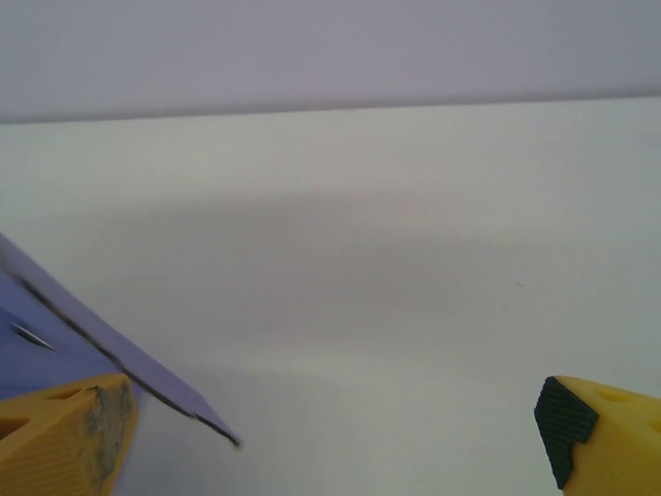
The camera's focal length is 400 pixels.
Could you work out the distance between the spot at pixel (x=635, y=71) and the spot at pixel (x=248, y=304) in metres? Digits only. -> 0.474
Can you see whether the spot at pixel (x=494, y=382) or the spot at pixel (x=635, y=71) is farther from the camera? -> spot at pixel (x=635, y=71)
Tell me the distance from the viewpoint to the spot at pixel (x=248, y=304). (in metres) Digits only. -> 0.333
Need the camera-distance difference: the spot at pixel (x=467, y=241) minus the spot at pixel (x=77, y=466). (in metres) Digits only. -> 0.267
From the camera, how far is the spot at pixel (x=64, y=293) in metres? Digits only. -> 0.360
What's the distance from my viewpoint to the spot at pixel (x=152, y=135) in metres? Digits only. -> 0.487
